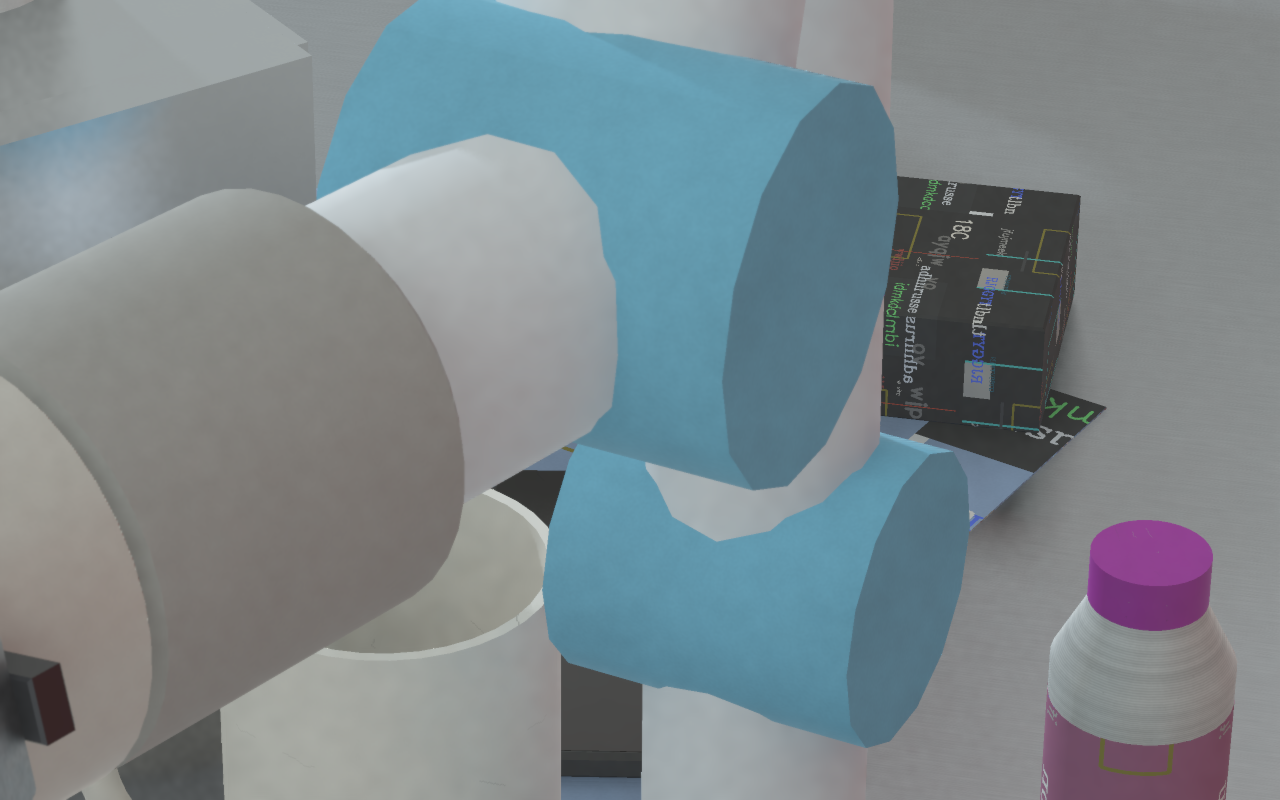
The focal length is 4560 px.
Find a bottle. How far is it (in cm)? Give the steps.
Position in the image: (1141, 675)
Edges: (1050, 656), (1236, 668)
Size in pixels = √((1236 - 1050)² + (668 - 656)²) = 186 px
True size ≈ 4.6 cm
Depth = focal length · true size / size in pixels = 4560 · 4.6 / 186 = 112.8 cm
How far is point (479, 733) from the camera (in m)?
1.080
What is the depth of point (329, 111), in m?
1.536
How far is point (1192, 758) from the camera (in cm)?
112.3
